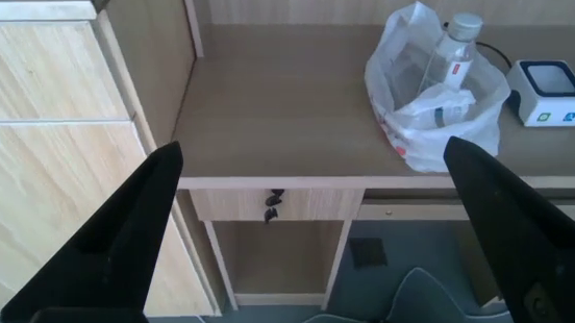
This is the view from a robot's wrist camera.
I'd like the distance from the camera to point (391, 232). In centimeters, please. Roughly 109.4 centimeters from the viewpoint.
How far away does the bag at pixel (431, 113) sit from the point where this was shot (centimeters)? That's 44.9 centimeters.
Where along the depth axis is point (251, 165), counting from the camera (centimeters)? I'd say 49.5 centimeters.
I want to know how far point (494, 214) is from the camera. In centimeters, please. That's 10.1 centimeters.
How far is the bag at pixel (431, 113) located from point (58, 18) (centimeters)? Around 42.6 centimeters.
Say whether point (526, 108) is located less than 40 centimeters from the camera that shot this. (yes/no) No.
